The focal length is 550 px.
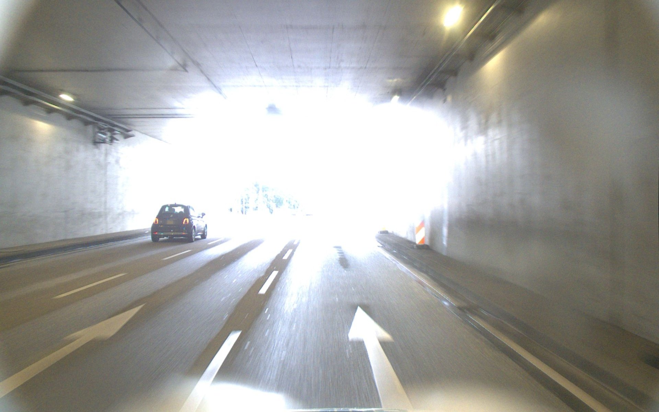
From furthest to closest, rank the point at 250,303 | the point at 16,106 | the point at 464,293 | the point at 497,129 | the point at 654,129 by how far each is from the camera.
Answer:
the point at 16,106, the point at 497,129, the point at 464,293, the point at 250,303, the point at 654,129

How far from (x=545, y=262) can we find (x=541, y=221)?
0.62m

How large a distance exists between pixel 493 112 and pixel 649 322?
593cm

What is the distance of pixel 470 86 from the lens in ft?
41.6

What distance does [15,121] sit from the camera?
16.7m

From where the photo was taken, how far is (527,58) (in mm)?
9114

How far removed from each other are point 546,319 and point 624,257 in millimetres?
1103

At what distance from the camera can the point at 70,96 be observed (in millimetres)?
18375

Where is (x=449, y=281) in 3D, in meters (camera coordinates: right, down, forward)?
(2.21, 1.45, 10.72)

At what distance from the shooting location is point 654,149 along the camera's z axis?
5723mm

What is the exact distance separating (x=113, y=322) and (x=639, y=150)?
6602mm

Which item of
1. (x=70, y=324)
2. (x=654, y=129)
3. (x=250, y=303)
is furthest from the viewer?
(x=250, y=303)

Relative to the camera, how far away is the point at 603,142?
672 cm

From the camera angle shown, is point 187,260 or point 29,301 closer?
point 29,301

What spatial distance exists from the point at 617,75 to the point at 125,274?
993 centimetres

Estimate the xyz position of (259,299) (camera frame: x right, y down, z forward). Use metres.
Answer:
(-1.21, 1.47, 8.88)

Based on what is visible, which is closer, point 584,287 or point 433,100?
point 584,287

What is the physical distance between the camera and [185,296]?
30.1 ft

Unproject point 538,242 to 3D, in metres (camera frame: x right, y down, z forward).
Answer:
(3.23, 0.61, 8.79)

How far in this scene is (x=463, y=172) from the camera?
528 inches

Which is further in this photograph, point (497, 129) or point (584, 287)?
point (497, 129)

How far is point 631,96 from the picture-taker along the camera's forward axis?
612cm

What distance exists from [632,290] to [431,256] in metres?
7.94
